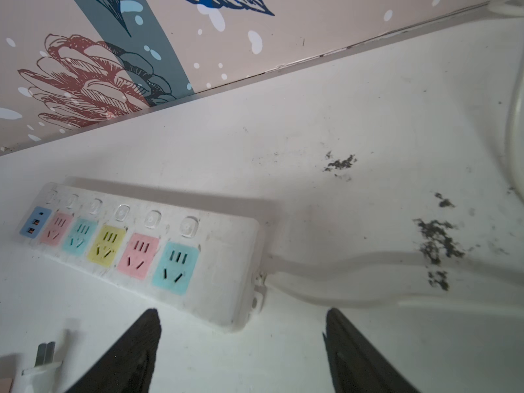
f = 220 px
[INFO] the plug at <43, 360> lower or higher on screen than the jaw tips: lower
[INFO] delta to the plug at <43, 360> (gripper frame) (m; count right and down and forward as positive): (-0.167, 0.114, 0.046)
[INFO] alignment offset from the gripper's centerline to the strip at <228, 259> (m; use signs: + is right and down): (-0.009, 0.032)
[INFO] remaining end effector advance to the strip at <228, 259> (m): 0.069
